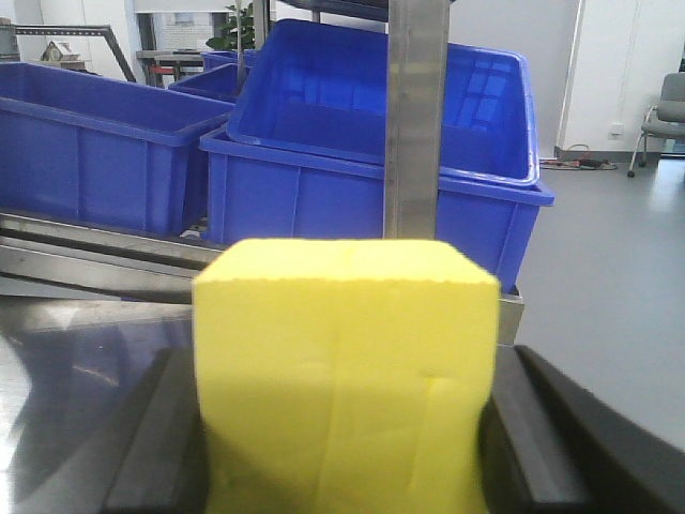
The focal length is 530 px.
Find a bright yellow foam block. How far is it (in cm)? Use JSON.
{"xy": [346, 352], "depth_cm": 9.0}
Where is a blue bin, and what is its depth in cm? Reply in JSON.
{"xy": [101, 150], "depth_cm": 72.9}
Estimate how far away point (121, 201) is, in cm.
75.4
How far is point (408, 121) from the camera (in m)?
0.600
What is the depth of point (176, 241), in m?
0.742
